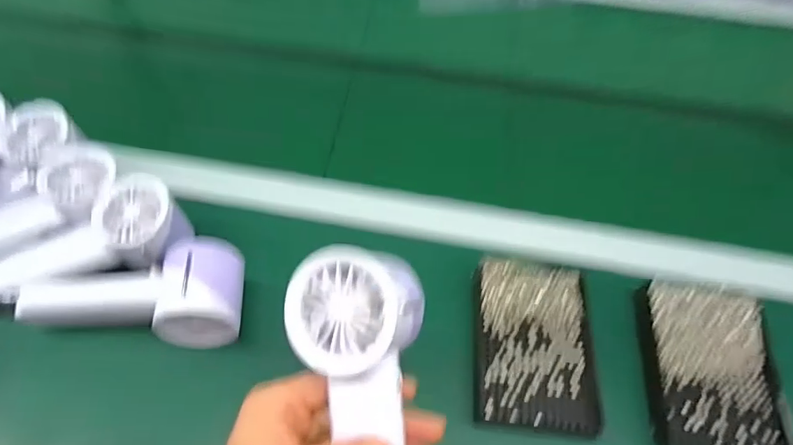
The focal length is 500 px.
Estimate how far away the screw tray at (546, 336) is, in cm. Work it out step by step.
Endpoints: (535, 262), (537, 431)
Real size ≈ 13.4 cm
Size in pixels = √((537 − 535)² + (431 − 262)²) = 169 px
Distance = focal length × real size / size in pixels = 500 × 13.4 / 169 = 39.6 cm
